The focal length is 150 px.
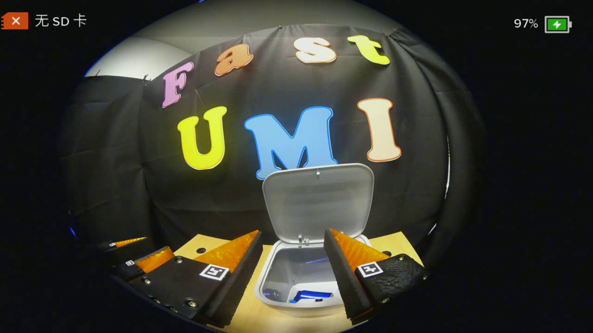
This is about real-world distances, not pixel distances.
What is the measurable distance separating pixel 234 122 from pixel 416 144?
31.30 inches

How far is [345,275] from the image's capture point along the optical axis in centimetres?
6.7

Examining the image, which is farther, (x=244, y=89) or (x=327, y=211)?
(x=244, y=89)

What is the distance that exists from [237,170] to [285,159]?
0.206 m

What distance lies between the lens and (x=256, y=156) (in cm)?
56.7

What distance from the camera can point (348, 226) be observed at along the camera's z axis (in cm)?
25.9

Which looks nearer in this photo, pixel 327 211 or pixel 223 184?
pixel 327 211

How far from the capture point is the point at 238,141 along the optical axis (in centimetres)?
55.7

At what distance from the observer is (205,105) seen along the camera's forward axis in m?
0.519

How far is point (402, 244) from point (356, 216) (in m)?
0.498

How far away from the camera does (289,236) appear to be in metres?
0.275

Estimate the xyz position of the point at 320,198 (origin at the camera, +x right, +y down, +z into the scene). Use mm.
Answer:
(43, 53, 238)

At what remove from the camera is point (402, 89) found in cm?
43.7

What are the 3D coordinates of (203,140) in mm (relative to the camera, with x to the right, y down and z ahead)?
(-392, -144, 544)

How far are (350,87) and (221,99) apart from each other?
0.545m

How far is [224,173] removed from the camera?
578 mm

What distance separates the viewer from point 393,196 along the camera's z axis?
1.796ft

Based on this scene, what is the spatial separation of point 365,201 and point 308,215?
0.106 metres

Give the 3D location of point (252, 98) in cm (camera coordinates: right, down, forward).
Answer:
(-17.1, -32.9, 52.2)

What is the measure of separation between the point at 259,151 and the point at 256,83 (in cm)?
33.2

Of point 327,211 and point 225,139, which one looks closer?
point 327,211
